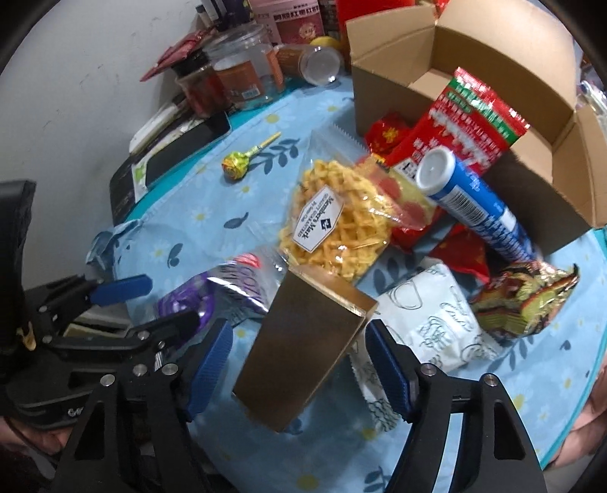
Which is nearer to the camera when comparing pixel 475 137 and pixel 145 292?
pixel 475 137

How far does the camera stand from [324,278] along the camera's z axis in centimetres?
11.5

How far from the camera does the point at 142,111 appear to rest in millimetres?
292

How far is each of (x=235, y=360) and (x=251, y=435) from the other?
0.07 metres

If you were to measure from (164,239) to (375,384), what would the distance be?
23.9 centimetres

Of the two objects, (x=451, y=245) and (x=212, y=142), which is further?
(x=212, y=142)

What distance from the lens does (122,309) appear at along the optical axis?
24.71 inches

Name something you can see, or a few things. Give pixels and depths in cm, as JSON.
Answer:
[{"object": "gold box", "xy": [303, 341], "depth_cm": 11.0}]

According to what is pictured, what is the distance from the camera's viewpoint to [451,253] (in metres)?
0.15

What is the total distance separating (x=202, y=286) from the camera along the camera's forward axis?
140mm

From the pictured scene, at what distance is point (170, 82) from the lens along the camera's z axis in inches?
11.26

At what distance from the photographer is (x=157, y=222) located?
0.764 feet

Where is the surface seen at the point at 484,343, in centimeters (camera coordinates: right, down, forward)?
(11.5, 5.2, 10.3)

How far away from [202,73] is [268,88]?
96 mm

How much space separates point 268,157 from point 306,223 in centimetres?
11.8

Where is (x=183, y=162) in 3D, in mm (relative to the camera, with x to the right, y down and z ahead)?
(-148, -124, 256)

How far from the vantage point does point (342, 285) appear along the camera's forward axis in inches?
4.57

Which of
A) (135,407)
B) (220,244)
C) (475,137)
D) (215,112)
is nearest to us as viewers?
(135,407)
